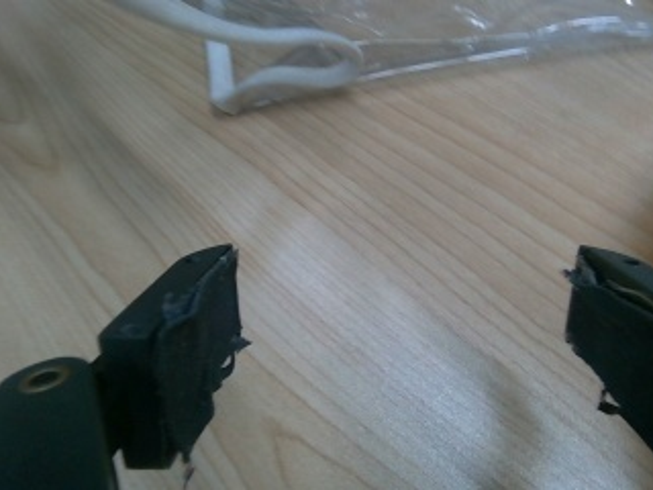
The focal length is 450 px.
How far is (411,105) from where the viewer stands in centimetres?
19.2

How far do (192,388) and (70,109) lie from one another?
0.609 feet

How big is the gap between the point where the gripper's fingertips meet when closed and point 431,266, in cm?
3.7

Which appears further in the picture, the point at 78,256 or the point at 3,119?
the point at 3,119

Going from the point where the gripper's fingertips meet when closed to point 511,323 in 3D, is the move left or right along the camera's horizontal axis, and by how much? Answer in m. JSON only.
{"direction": "right", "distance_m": 0.038}

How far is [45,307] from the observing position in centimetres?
15.2

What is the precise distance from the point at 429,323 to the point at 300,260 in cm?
4.8

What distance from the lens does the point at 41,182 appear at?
18.5cm

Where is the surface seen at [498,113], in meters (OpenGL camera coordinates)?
(0.074, 0.056, -0.184)

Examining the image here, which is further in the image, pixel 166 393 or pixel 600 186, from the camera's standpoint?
pixel 600 186

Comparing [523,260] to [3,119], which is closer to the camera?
[523,260]

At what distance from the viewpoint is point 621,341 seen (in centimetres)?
7.2

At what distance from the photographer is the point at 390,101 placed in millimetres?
195

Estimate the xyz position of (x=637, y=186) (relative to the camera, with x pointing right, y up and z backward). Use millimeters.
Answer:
(116, 22, -155)

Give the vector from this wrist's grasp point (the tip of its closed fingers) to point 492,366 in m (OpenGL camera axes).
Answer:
(0.029, -0.029, -0.013)

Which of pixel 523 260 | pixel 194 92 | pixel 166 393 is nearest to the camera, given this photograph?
pixel 166 393

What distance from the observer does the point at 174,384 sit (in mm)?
69

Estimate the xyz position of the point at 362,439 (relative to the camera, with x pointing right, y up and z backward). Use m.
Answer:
(0.010, -0.052, -0.117)

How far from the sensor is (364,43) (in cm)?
21.9

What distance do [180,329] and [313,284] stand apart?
7.8 cm

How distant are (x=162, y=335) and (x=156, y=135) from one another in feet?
0.492

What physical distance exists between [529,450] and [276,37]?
0.148 m

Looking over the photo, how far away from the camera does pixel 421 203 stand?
0.160m

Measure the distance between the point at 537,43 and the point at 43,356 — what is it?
24.1cm

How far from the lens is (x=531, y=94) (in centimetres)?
18.9

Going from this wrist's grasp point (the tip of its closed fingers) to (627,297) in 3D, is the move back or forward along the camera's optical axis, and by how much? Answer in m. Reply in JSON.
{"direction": "back", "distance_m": 0.040}

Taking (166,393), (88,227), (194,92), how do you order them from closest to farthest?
(166,393) < (88,227) < (194,92)
